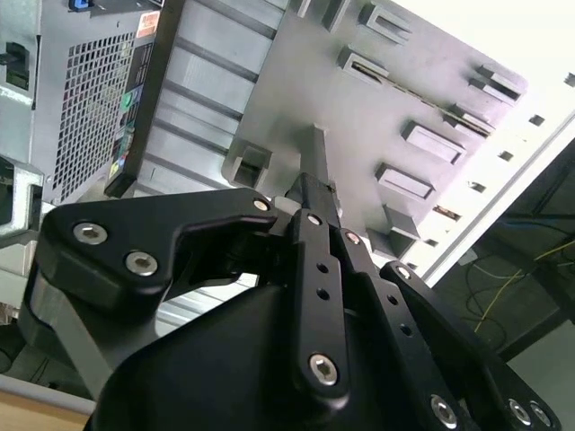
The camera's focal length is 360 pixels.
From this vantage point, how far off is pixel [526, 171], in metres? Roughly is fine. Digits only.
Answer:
0.36
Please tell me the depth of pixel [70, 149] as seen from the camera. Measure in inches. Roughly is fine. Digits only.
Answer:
9
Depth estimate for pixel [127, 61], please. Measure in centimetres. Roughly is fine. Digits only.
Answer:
26
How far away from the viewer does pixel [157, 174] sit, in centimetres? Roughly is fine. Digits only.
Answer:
37
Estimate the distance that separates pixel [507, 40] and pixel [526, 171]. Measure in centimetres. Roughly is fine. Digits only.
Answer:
13
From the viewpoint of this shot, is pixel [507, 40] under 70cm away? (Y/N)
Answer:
Y
